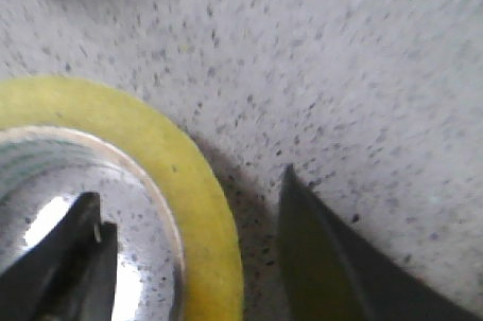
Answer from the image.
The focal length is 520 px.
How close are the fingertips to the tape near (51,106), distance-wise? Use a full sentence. The gap from the gripper tips to the tape near (51,106) is around 5.6 cm.
